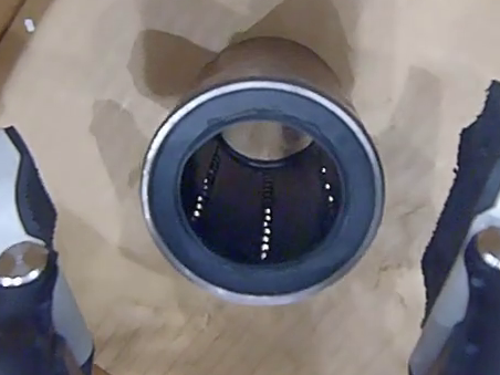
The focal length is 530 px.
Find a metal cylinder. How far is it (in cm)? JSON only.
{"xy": [288, 152], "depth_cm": 17.6}
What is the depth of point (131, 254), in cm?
19.1
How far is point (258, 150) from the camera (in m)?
0.18
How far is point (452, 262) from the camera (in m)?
0.09
